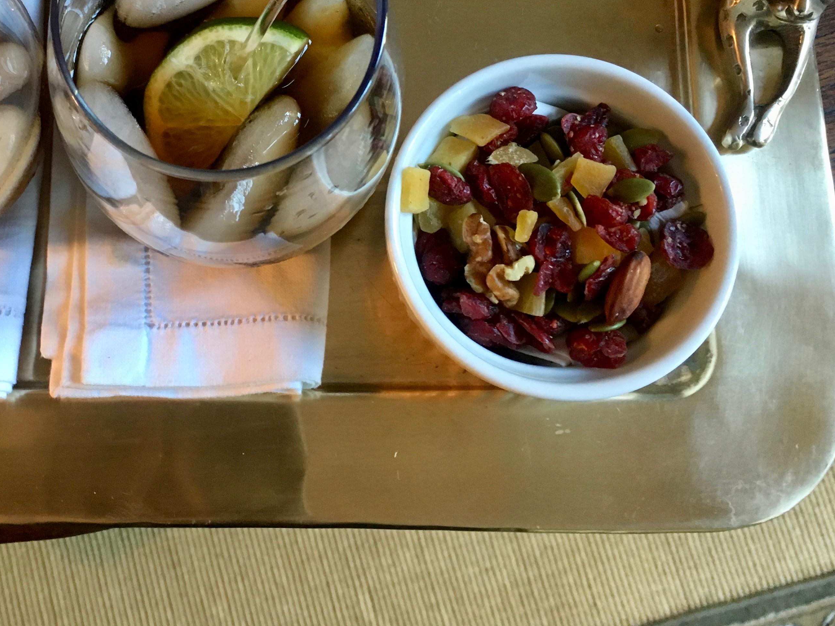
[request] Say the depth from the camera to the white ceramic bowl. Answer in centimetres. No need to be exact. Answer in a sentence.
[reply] The depth of the white ceramic bowl is 31 centimeters.
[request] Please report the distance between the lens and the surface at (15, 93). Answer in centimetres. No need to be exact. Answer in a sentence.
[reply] The z-distance from the camera to the surface at (15, 93) is 28 centimeters.
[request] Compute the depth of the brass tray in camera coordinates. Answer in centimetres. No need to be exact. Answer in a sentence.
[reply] The depth of the brass tray is 33 centimeters.
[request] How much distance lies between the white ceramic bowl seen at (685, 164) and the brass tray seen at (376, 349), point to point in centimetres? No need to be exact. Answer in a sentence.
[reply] The straight-line distance between the white ceramic bowl seen at (685, 164) and the brass tray seen at (376, 349) is 10 centimeters.
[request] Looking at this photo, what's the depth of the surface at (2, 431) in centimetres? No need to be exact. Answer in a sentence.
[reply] The distance from the camera to the surface at (2, 431) is 33 centimeters.
